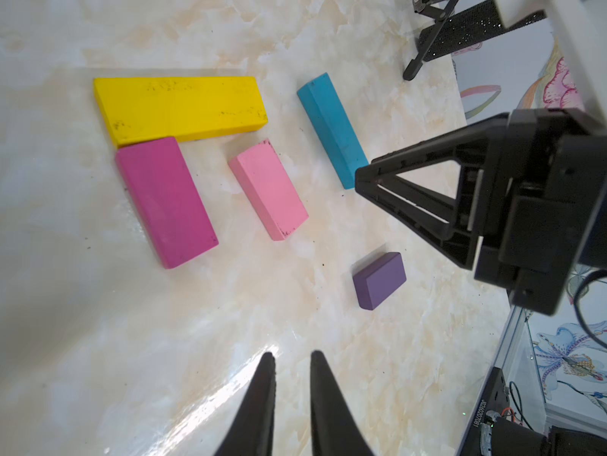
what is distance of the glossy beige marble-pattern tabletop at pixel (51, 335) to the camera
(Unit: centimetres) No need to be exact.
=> 11cm
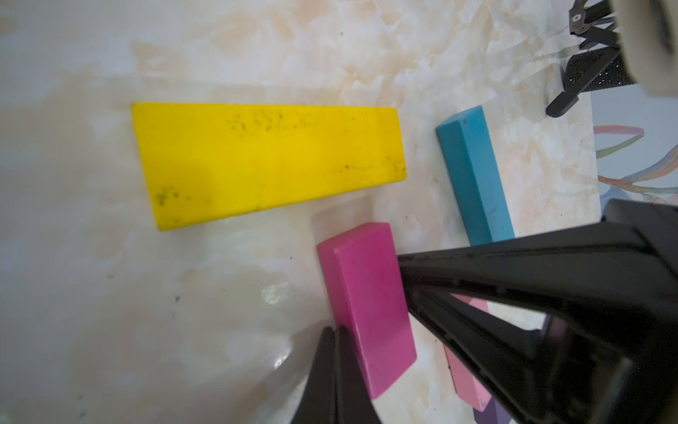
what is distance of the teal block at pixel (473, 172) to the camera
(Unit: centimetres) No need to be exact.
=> 13cm
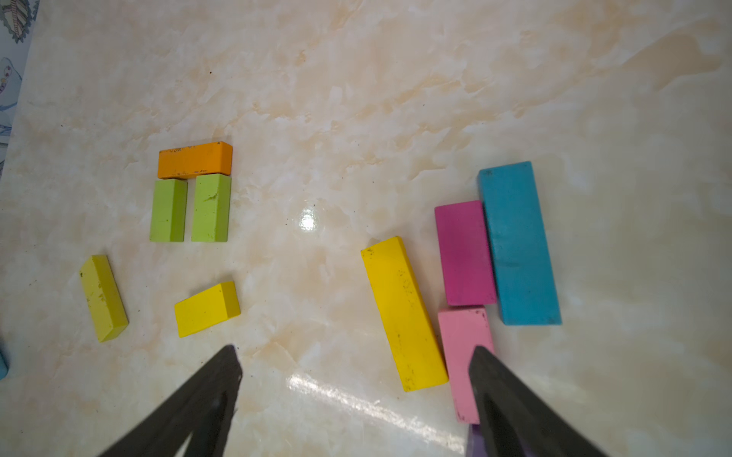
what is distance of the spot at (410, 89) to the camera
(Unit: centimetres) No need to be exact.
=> 21cm
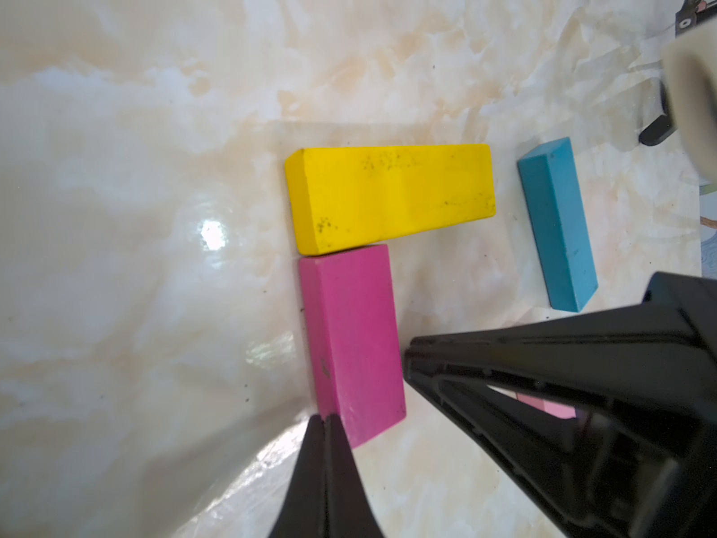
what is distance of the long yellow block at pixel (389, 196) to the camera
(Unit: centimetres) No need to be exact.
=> 10cm
